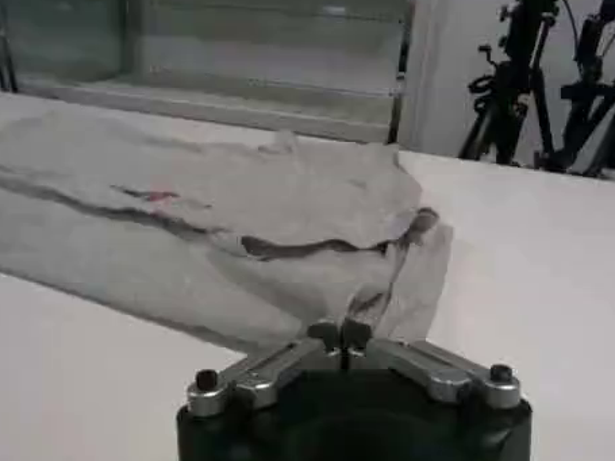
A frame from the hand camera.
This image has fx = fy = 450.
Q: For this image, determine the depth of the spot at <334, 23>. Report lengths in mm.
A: Roughly 1287 millimetres.
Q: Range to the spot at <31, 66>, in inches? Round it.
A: Roughly 46 inches.
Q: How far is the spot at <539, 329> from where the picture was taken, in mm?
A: Roughly 283 millimetres.
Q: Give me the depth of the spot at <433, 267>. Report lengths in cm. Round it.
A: Roughly 33 centimetres.
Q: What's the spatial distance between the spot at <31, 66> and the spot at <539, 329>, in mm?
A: Roughly 1321 millimetres.
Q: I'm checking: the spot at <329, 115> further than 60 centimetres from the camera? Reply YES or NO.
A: YES.
